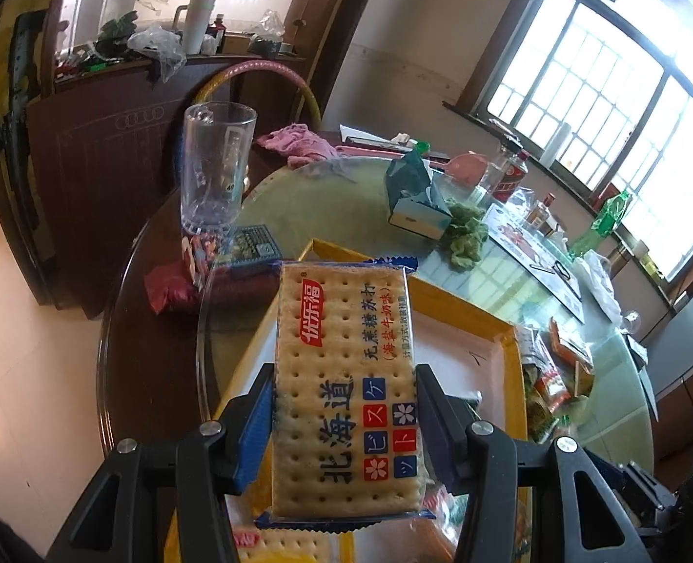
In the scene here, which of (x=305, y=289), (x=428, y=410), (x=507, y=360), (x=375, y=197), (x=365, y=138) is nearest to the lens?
(x=428, y=410)

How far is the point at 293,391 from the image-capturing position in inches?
3.96

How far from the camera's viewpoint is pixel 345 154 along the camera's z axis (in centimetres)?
59.1

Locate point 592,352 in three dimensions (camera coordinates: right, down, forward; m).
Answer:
(0.498, 0.138, 0.445)

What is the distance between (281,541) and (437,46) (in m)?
1.953

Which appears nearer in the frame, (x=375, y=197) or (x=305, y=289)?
(x=305, y=289)

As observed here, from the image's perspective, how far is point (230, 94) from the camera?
1.031 m

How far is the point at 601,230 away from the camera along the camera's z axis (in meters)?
0.678

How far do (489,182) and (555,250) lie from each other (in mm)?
273

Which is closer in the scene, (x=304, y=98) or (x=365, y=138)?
(x=365, y=138)

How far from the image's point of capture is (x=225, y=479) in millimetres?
59

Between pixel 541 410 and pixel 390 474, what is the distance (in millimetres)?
267

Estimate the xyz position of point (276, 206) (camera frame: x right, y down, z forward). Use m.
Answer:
(-0.090, -0.098, 0.375)

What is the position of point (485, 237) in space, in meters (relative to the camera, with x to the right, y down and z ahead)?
(0.231, -0.074, 0.459)

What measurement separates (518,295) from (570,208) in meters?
1.361

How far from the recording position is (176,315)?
24.8cm

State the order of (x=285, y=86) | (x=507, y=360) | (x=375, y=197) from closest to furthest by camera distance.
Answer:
(x=507, y=360), (x=375, y=197), (x=285, y=86)

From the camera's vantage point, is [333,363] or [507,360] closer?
[333,363]

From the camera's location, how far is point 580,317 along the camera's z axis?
0.497m

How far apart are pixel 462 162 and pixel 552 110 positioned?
126.5 cm

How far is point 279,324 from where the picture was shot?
112 mm

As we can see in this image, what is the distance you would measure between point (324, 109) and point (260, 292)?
1.724m

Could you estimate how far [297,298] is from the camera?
0.387ft
